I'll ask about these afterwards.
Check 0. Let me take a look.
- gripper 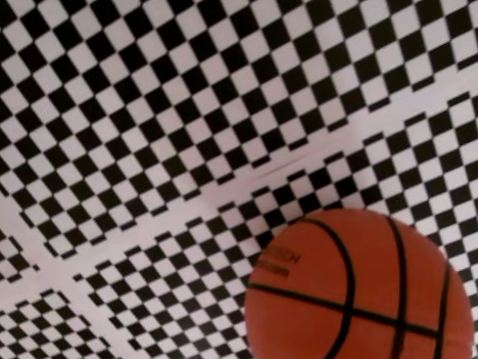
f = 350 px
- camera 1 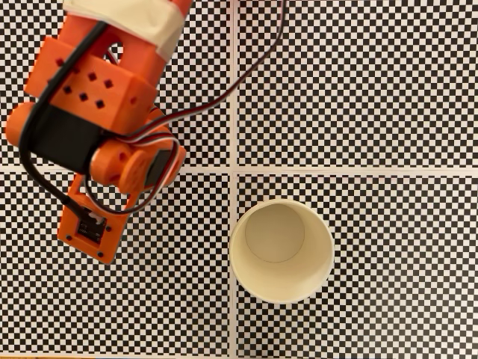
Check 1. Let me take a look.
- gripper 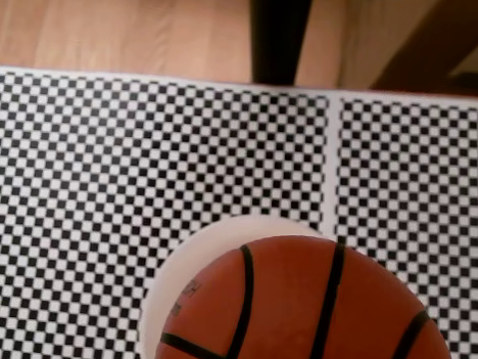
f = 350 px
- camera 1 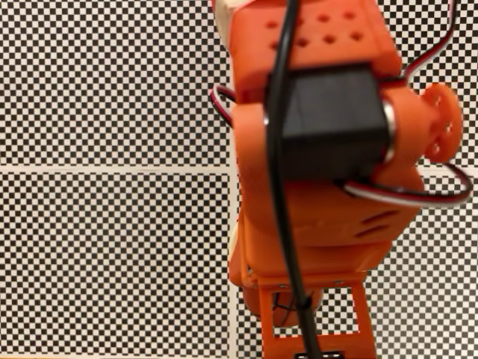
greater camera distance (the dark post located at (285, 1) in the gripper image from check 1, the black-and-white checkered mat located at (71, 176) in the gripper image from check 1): The black-and-white checkered mat
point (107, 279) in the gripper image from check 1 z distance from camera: 225 mm
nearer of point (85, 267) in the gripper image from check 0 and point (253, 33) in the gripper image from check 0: Point (253, 33) in the gripper image from check 0
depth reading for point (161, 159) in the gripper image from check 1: 236 mm
